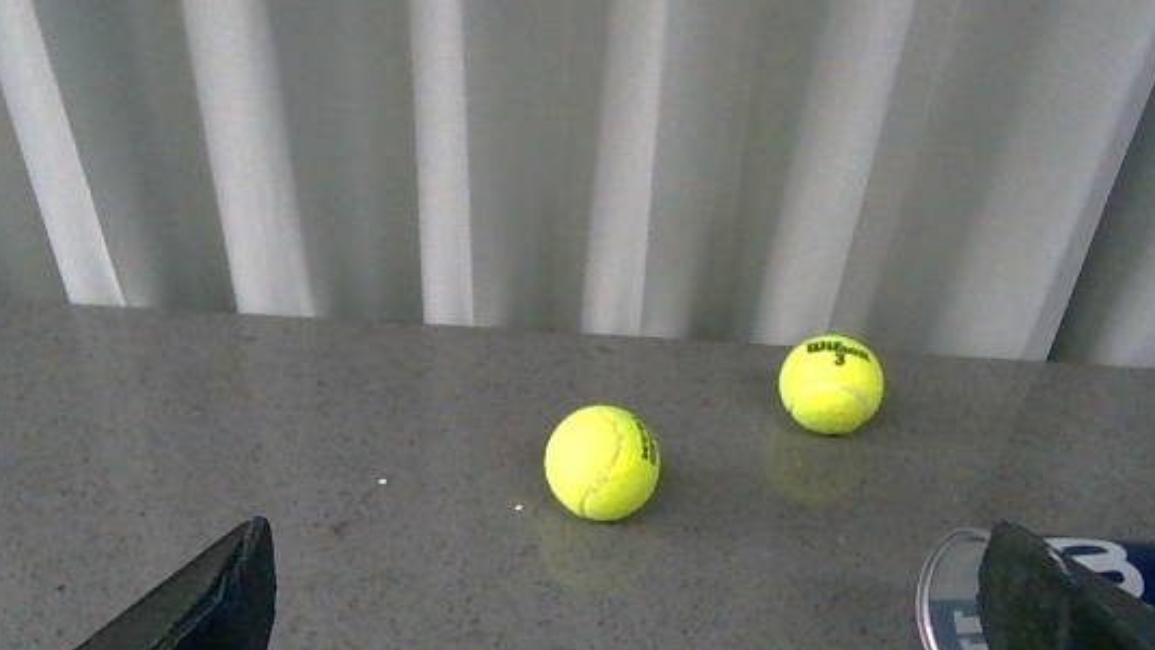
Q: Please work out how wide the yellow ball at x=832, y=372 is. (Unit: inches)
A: 2.7 in.
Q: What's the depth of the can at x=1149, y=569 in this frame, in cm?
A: 31.3 cm.
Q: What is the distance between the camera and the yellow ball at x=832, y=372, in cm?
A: 57.5 cm.
